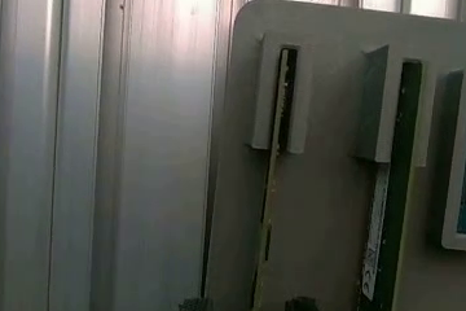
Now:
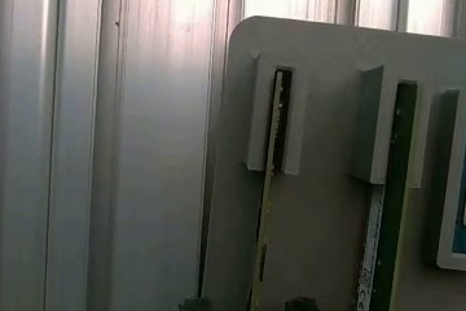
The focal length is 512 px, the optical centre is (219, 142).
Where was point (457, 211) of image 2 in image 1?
[462, 192]
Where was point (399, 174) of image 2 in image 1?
[404, 152]
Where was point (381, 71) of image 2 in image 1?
[386, 51]
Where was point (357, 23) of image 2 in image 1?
[362, 6]
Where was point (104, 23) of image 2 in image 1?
[108, 9]
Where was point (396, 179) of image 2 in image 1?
[401, 159]
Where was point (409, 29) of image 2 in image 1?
[413, 12]
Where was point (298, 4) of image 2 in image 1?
out of view
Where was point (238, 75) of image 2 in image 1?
[243, 57]
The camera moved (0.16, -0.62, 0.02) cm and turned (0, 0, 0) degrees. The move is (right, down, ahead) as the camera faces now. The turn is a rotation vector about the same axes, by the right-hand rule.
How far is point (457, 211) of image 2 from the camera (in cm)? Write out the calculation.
Same point in image 1: (462, 192)
Lens distortion: small
Corrected for the turn = (462, 192) rotated by (0, 0, 0) degrees = (462, 192)
Shift in y = 192 - 211 = -19 px
Pixels from centre = 192 - 142 = 50 px
Depth = (focal length * move down - pixels from centre * move ahead) / shift = (512 * (-0.62) - 50 * 0.02) / (-19) = (-317.44 - 1) / (-19) = -318.44 / (-19) = 16.8 cm
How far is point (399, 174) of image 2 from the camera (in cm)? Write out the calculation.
Same point in image 1: (404, 152)
Lens distortion: small
Corrected for the turn = (404, 152) rotated by (0, 0, 0) degrees = (404, 152)
Shift in y = 152 - 174 = -22 px
Pixels from centre = 152 - 142 = 10 px
Depth = (focal length * move down - pixels from centre * move ahead) / shift = (512 * (-0.62) - 10 * 0.02) / (-22) = (-317.44 - 0.2) / (-22) = -317.64 / (-22) = 14.4 cm
